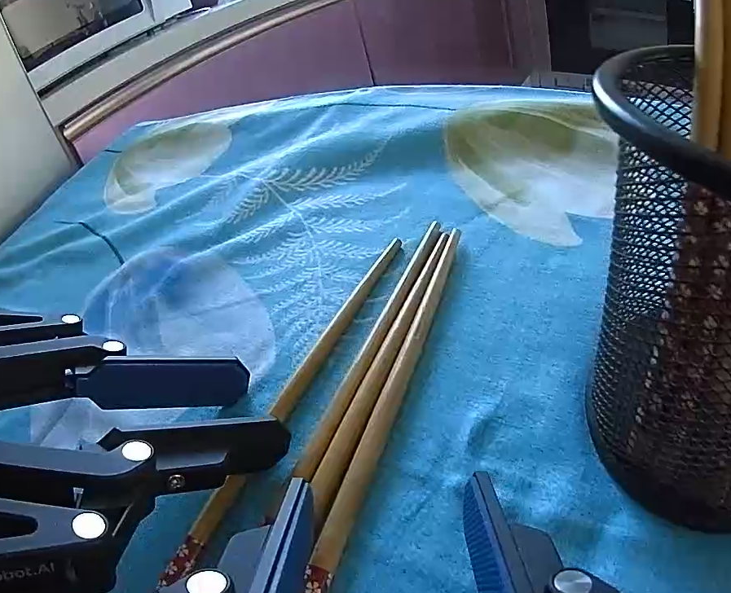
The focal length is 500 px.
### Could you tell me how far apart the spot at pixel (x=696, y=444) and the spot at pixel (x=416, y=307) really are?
~4.3 inches

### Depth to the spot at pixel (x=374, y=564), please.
~4.5 inches

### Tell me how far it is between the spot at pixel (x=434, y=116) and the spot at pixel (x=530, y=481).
~8.8 inches

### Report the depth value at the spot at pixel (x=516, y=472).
~4.9 inches

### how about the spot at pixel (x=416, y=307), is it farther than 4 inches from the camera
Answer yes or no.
yes

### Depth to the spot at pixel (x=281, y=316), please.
~7.8 inches

